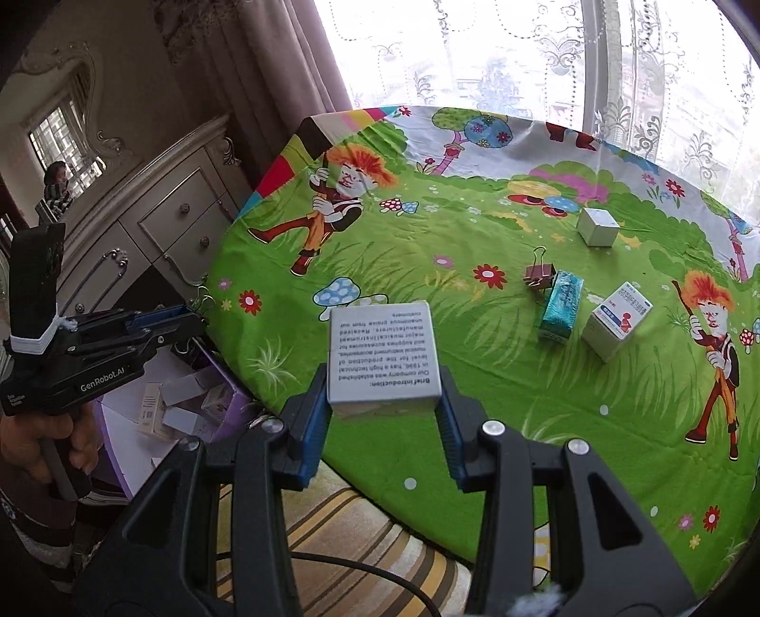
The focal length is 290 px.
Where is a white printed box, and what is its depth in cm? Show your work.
Position in the image: (383, 354)
Opposite edges: (327, 359), (436, 351)
Size in the image = sqrt((436 - 327)**2 + (359 - 351)**2) = 109 px
True size ~ 4.0 cm
Depth = focal length * true size / size in the image = 290 * 4.0 / 109 = 10.6 cm
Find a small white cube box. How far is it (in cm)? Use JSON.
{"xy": [597, 227], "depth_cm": 28.2}
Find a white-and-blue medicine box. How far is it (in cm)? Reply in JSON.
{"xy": [616, 321], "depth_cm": 19.7}
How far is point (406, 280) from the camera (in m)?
0.327
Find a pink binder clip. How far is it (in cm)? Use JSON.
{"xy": [539, 274], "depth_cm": 27.1}
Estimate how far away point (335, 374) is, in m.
0.101
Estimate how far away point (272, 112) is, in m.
0.544
